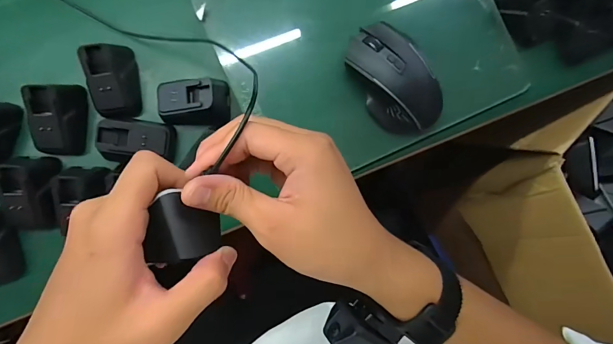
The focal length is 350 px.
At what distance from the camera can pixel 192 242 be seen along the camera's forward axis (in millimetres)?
212

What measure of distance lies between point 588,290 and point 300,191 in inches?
18.65

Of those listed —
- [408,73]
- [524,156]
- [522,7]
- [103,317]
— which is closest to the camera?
[103,317]

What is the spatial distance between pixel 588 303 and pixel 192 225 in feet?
1.731

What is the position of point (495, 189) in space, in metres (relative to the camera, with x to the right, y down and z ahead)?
(0.288, 0.026, 0.536)

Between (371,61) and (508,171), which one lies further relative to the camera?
(508,171)

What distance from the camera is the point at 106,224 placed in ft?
0.622

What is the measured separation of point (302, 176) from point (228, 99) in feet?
0.659

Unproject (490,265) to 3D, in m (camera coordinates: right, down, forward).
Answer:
(0.302, 0.154, 0.575)

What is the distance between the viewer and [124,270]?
0.189m

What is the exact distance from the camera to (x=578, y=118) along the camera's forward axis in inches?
18.20

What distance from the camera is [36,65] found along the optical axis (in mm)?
355

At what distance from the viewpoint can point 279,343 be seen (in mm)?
397

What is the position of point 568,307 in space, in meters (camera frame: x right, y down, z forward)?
(0.371, 0.191, 0.496)

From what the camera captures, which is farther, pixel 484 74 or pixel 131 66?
pixel 484 74

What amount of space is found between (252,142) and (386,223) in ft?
2.256

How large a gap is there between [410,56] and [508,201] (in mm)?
306

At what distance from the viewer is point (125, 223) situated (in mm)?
193

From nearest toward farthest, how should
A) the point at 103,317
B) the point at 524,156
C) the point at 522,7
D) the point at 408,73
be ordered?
the point at 103,317, the point at 408,73, the point at 522,7, the point at 524,156

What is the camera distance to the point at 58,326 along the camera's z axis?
186 millimetres

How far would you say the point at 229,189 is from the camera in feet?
0.671

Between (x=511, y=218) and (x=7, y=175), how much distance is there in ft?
1.996

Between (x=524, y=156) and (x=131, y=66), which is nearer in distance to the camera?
(x=131, y=66)
